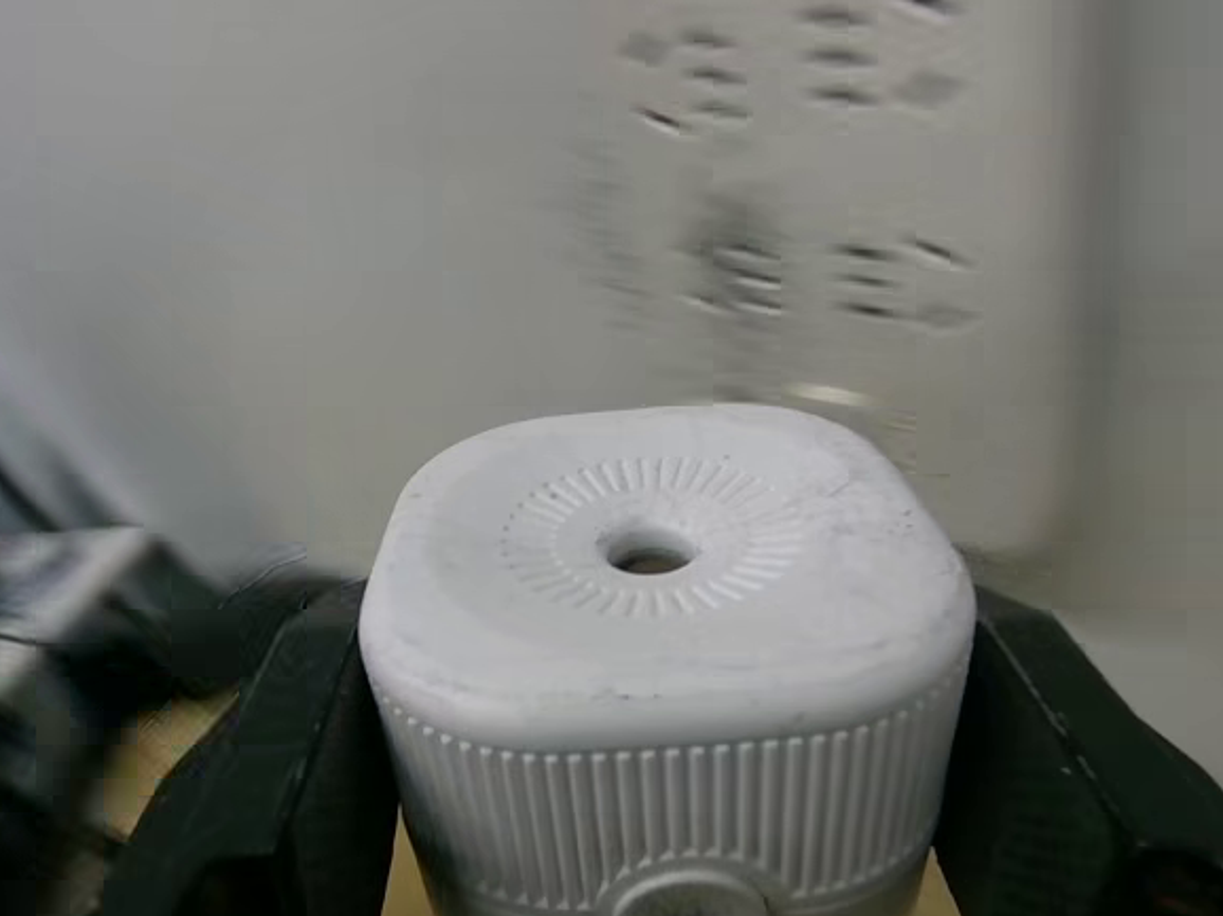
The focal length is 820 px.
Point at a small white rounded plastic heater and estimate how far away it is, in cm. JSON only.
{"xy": [669, 635], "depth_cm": 6.7}
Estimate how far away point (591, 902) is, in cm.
7.1
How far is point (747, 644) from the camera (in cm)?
6.5
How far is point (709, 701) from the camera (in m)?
0.06
